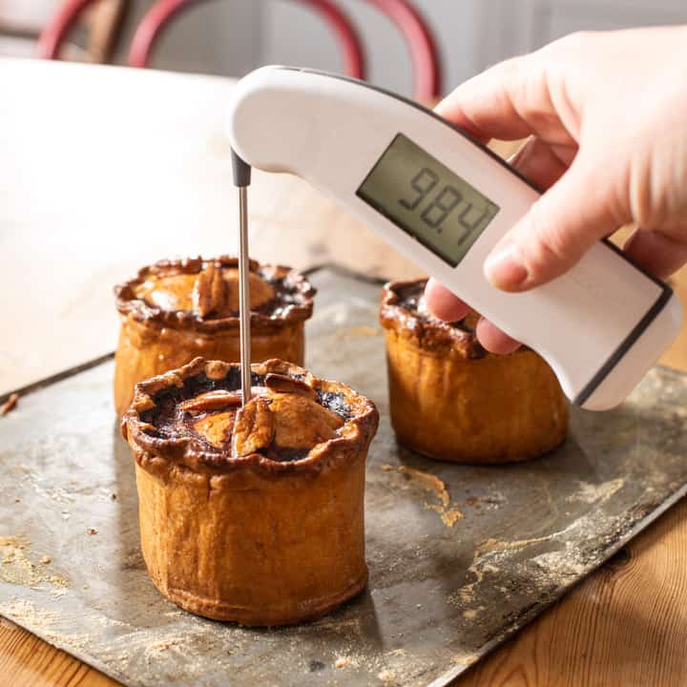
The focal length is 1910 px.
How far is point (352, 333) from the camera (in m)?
0.870
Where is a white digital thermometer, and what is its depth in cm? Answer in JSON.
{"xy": [453, 219], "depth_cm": 60.9}
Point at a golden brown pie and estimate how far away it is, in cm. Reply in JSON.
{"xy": [252, 489], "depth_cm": 62.0}
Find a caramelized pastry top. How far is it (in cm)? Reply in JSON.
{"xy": [252, 428], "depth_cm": 62.7}
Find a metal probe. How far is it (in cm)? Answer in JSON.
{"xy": [243, 273], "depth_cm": 64.2}
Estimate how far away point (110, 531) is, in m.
0.686
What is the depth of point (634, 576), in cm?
66.0
